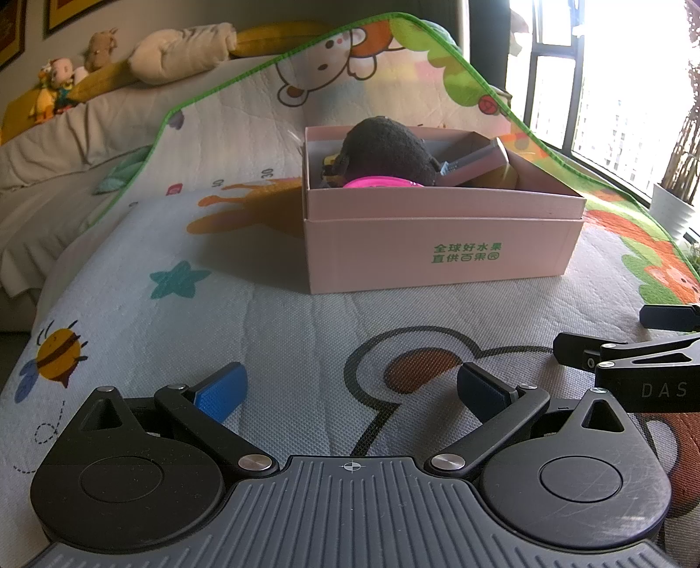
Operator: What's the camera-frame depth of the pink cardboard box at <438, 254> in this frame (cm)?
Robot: 19.7 cm
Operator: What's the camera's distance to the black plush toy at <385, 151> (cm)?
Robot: 24.0 cm
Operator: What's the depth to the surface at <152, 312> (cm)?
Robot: 18.4 cm
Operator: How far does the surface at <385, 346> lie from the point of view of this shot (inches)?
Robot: 6.9 in
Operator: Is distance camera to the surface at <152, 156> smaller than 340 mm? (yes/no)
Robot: No
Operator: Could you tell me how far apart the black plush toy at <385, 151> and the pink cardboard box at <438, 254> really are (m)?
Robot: 0.100 m
